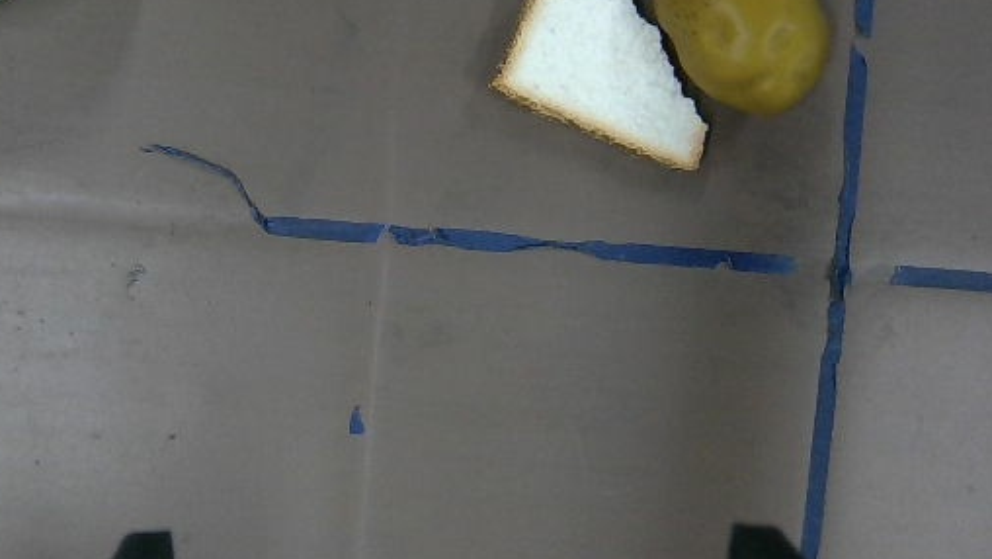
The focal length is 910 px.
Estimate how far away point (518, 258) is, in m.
0.46
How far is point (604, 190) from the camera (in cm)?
45.7
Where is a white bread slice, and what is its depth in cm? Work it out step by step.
Location: (586, 65)
Opposite edges: (591, 132), (640, 15)
Size in the image = √((640 - 591)² + (132 - 15)²) = 127 px
Real size ≈ 6.1 cm
Depth = focal length × real size / size in the image = 910 × 6.1 / 127 = 43.7 cm
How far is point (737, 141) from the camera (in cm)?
45.9
